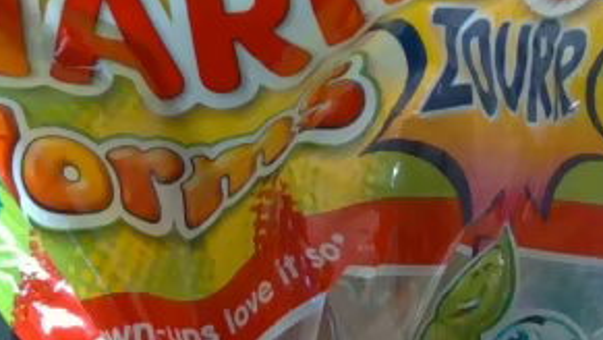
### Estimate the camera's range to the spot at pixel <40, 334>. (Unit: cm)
8.6

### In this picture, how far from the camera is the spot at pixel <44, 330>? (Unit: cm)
8.6

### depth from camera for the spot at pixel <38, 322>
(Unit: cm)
8.6

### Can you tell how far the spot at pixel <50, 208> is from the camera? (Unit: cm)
8.5

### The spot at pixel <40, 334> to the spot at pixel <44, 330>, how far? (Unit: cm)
0.1

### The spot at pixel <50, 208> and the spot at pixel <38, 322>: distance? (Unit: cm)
1.5

